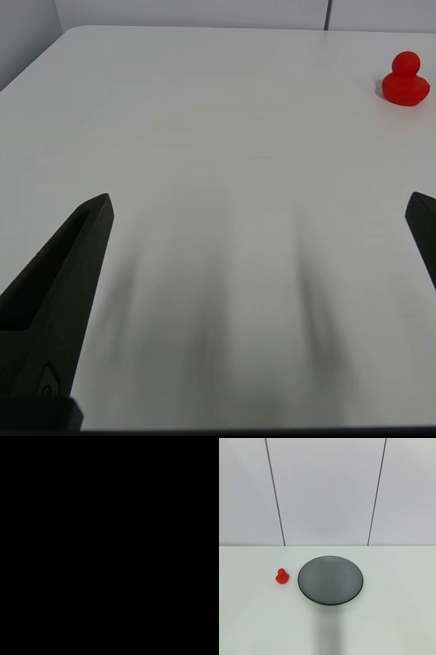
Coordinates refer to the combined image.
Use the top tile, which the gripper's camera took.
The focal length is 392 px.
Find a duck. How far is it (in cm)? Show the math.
Location: (404, 82)
Opposite edges: (391, 71), (429, 91)
Span in pixels = sqrt((429 - 391)^2 + (91 - 71)^2) = 43 px
Physical span: about 4.2 cm
Distance from the camera = focal length * physical span / span in pixels = 392 * 4.2 / 43 = 38.3 cm
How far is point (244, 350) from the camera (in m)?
0.20
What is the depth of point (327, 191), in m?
0.29
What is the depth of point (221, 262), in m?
0.24
